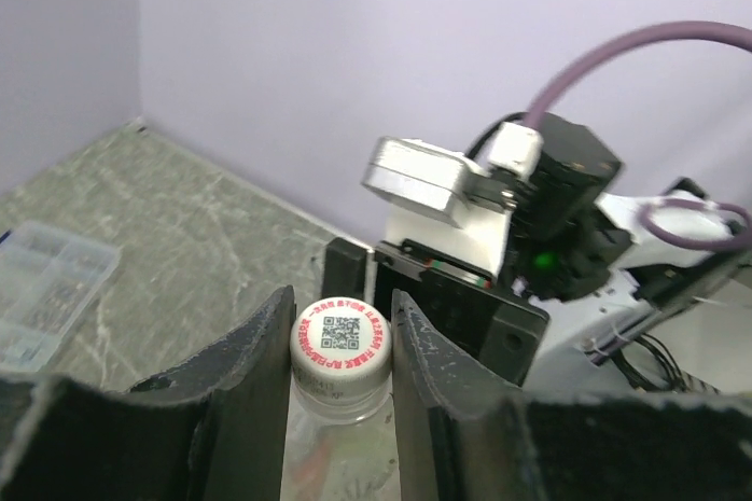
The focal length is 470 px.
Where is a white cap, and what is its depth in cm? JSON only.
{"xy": [339, 333], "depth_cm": 12.6}
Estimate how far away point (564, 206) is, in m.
0.26
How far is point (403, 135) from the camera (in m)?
0.77
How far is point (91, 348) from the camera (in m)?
0.60
